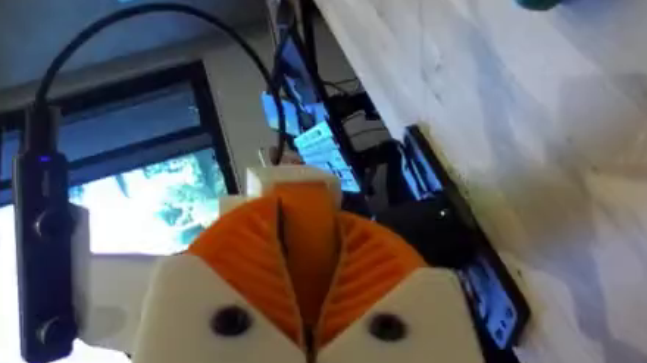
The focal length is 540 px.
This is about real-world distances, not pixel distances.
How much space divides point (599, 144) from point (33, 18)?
4.085 feet

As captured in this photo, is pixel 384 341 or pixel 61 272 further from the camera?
pixel 61 272

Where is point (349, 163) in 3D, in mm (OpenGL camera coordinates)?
(31, 22, -664)

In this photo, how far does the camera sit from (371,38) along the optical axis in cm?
52.8

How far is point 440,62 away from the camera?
0.389 meters

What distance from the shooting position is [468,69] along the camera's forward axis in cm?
35.2

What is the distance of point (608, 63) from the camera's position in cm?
23.1

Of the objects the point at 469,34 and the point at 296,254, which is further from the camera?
the point at 469,34

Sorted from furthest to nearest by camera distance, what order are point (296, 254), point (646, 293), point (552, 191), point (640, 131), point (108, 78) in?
point (108, 78)
point (552, 191)
point (646, 293)
point (640, 131)
point (296, 254)

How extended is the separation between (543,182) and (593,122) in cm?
6.3

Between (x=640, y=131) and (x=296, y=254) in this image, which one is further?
(x=640, y=131)

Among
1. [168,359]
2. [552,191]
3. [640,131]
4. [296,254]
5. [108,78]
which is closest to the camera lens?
[168,359]

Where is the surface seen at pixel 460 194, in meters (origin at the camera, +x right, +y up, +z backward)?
(0.105, -0.010, -0.420)

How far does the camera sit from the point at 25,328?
292 mm

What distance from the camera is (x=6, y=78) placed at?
1.236 metres

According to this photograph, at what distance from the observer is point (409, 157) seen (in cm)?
47.8

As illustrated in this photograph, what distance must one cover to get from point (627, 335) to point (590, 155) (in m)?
0.094

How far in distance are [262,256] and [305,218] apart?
0.023 metres

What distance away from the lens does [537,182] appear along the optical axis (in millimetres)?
313

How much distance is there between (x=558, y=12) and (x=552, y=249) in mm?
139

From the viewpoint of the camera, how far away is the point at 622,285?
10.50 inches

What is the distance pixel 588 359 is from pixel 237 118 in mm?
1266

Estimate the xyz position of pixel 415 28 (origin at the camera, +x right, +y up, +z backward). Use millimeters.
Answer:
(70, 118, -415)
